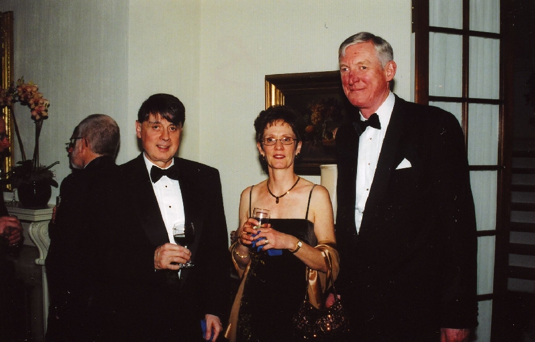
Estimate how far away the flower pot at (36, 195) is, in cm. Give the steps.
Endpoints: (17, 193), (51, 193)
True size: about 29.3 cm
Apparent size = 51 - 17 = 34 px
Focal length: about 380 px
Depth = focal length * true size / apparent size = 380 * 29.3 / 34 = 327.5 cm
